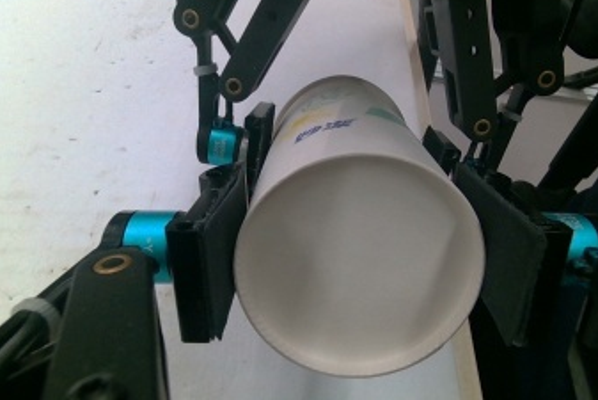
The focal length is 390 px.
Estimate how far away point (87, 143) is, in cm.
23.9
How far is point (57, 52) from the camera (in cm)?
28.0
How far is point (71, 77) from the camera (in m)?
0.27
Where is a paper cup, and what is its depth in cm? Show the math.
Pixel: (359, 253)
Edges: (247, 312), (439, 168)
Size in pixels = √((439 − 247)² + (312 − 168)²) = 240 px
Real size ≈ 5.0 cm
Depth = focal length × real size ÷ size in pixels = 390 × 5.0 ÷ 240 = 8.1 cm
